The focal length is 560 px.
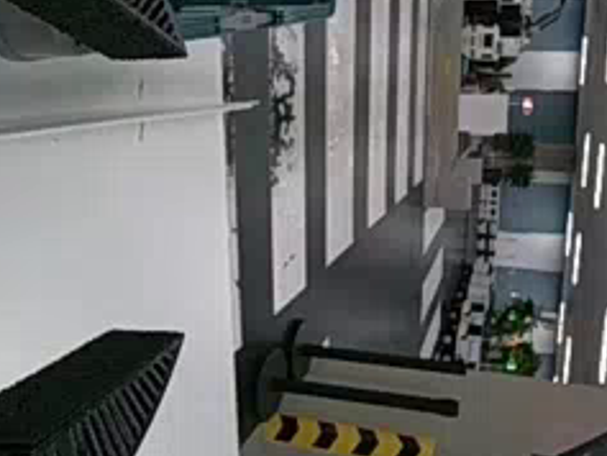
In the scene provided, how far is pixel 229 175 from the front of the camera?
2.194 metres

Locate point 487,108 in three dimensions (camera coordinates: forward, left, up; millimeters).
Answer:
(8315, -2881, 1868)

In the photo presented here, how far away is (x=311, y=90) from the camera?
2897 millimetres

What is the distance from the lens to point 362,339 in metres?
4.347

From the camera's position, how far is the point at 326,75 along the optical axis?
3.095 metres

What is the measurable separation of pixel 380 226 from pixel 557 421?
7.454 ft

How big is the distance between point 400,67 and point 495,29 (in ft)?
14.351

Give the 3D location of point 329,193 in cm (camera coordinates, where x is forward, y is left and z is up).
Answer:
(330.1, -15.9, 20.8)

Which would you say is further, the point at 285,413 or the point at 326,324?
the point at 326,324

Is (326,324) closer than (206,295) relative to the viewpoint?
No

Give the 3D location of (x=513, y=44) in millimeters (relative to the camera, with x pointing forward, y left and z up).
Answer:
(8926, -3571, 3132)

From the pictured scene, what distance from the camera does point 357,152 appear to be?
147.96 inches

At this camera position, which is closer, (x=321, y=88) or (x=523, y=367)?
(x=321, y=88)

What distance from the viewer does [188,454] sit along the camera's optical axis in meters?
0.617

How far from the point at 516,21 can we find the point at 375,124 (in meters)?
6.078

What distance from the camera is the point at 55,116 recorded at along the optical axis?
1.376 ft

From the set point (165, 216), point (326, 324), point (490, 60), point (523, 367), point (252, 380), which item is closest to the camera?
point (165, 216)

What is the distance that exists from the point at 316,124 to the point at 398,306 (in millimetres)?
3050

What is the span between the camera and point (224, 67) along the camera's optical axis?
2.077 meters

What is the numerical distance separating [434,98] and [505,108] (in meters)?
2.405

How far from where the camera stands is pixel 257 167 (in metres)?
2.401

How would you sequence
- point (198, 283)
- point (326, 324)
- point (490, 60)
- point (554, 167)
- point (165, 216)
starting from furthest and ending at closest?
point (554, 167) → point (490, 60) → point (326, 324) → point (198, 283) → point (165, 216)

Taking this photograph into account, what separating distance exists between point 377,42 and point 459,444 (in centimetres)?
283.3
